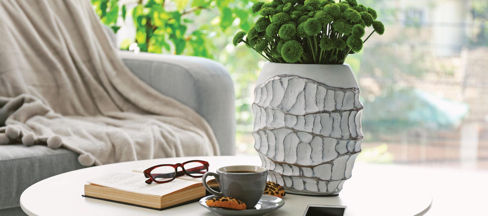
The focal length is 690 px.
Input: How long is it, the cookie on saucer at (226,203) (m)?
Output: 0.07 m
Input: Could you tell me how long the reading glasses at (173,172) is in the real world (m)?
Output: 0.13 m
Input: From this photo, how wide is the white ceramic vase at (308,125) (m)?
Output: 0.21 m
